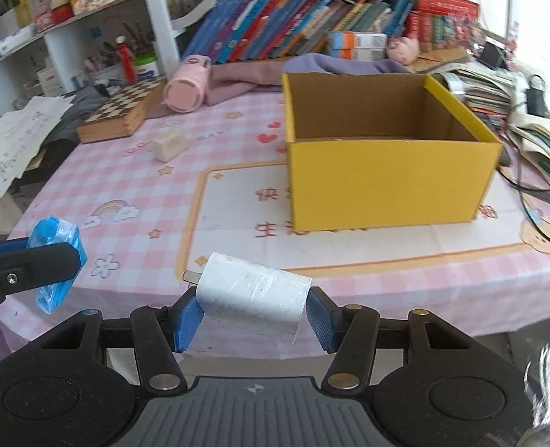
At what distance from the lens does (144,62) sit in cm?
71.6

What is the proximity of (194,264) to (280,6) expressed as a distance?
2.226 ft

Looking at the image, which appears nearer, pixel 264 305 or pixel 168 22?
pixel 264 305

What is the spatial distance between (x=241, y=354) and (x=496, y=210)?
0.40 metres

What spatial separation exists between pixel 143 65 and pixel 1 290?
2.751 feet

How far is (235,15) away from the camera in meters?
0.65

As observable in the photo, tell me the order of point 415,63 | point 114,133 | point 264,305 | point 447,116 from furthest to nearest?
point 415,63
point 114,133
point 447,116
point 264,305

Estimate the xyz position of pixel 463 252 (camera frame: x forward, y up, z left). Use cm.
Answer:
(30.5, -3.4, -22.0)

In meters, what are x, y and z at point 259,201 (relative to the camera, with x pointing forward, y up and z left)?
(0.391, 0.028, 0.020)

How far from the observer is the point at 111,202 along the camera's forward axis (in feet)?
1.37

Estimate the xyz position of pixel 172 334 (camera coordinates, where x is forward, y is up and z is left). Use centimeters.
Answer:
(9.5, -3.8, 3.5)

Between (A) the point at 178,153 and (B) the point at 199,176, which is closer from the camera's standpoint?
(B) the point at 199,176

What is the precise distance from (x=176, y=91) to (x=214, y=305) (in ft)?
1.88

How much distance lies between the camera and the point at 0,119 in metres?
0.62

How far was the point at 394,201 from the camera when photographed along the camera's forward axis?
310mm

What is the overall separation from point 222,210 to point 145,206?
11.7 cm

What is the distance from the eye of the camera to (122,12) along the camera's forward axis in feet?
2.51

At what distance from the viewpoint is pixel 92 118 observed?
57.0 cm

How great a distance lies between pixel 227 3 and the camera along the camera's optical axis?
2.055ft

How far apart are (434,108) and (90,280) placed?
1.753ft

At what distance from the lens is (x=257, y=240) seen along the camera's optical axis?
0.34 m

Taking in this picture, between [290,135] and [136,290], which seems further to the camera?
[136,290]

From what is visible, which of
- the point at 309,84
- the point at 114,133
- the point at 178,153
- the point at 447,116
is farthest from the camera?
the point at 114,133
